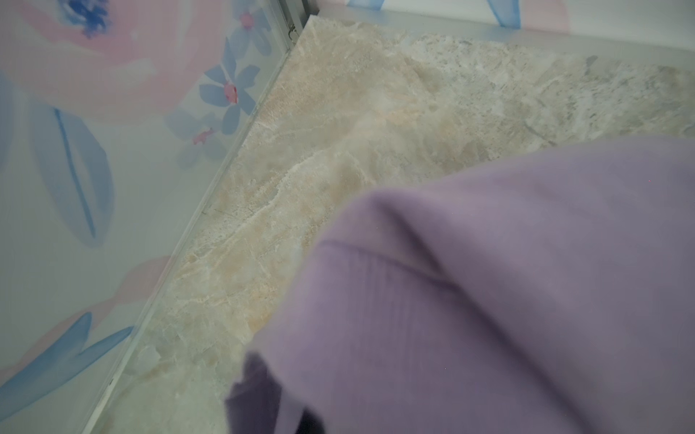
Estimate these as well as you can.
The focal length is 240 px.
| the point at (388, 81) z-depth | 174 mm |
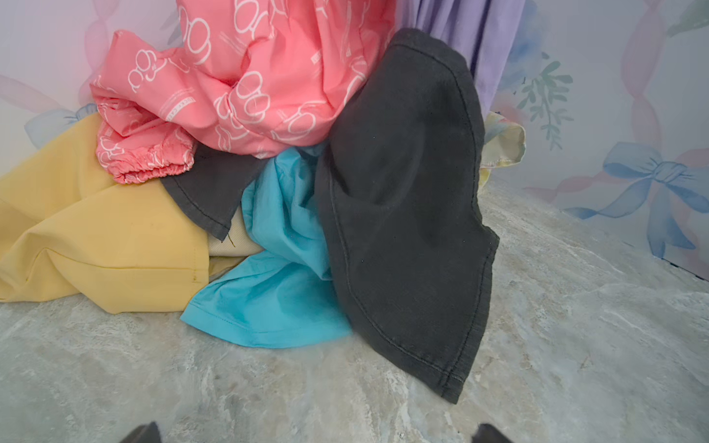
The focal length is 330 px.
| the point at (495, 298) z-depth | 402 mm |
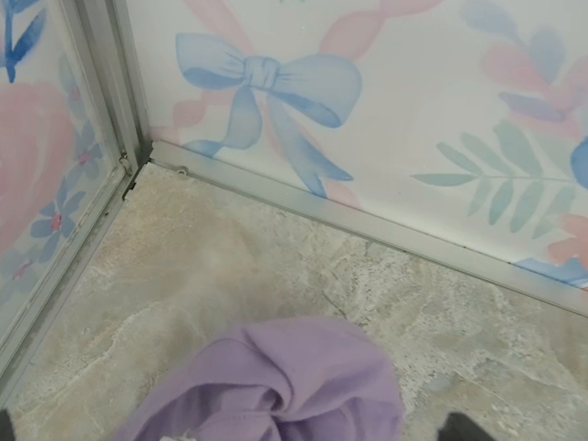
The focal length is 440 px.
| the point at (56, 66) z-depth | 294 mm |
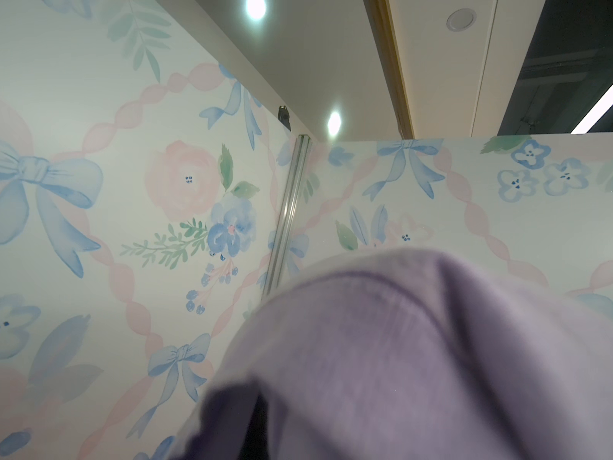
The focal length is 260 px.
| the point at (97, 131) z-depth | 337 mm |
